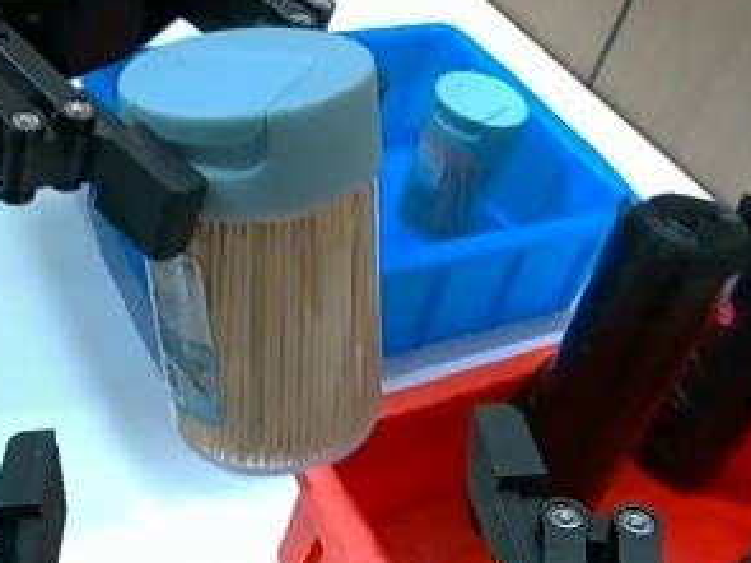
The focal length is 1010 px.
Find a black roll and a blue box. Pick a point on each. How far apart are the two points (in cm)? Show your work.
Black roll: pixel (673, 253), depth ≈ 31.4 cm
Blue box: pixel (520, 266), depth ≈ 47.1 cm
Difference in the image plane ≈ 2.5 cm
Depth difference = 47.1 - 31.4 = 15.7 cm
Distance = sqrt(difference in the image plane^2 + depth difference^2) = sqrt(2.5^2 + 15.7^2) = 15.9 cm
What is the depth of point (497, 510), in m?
0.146
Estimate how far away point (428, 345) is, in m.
0.485
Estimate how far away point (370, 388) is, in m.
0.205
